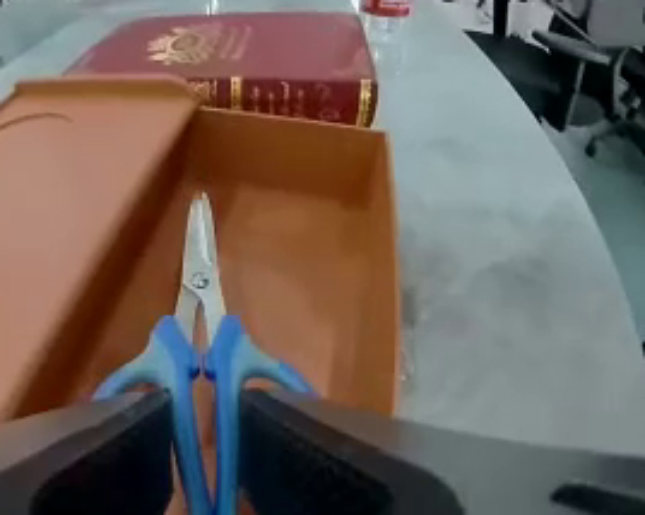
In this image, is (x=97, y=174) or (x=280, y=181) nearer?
(x=97, y=174)

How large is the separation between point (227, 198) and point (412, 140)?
0.166m

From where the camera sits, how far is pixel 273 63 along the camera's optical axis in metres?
0.268

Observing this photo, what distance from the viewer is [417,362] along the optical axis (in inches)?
7.17

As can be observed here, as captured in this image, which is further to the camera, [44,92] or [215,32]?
[215,32]

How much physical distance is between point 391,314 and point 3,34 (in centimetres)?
83.2

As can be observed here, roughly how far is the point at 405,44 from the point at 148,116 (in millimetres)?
389

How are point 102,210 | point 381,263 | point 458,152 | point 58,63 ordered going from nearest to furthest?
1. point 102,210
2. point 381,263
3. point 458,152
4. point 58,63

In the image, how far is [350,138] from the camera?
0.198 m

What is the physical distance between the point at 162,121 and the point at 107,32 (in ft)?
1.544

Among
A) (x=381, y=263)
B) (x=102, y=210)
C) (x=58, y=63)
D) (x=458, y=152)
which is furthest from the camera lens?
(x=58, y=63)

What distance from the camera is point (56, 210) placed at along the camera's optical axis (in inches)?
5.02

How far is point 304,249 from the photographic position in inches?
8.04

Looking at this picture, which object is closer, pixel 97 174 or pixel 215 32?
pixel 97 174

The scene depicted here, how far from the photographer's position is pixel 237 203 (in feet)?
0.713

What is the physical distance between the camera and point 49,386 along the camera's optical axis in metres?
0.105

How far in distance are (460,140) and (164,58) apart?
10.52 inches

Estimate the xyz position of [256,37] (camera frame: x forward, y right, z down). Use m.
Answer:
(0.307, -0.053, -0.210)

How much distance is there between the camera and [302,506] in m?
0.087

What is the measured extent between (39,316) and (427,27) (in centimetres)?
59.2

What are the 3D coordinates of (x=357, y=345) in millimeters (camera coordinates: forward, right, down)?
(174, 17, 41)

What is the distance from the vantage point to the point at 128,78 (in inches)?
6.96

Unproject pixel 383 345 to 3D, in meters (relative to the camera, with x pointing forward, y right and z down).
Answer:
(0.137, 0.023, 0.032)
